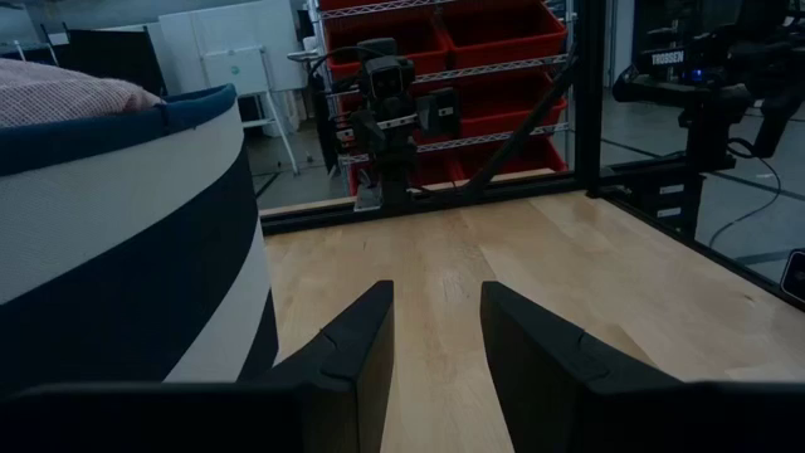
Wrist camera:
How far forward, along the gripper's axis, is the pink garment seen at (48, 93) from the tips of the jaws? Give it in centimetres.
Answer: Around 2.0 centimetres to go.
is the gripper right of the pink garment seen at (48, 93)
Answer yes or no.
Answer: yes
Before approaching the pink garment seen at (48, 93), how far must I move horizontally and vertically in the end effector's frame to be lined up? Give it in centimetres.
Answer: The gripper should go 10.8 centimetres left and 5.3 centimetres up.
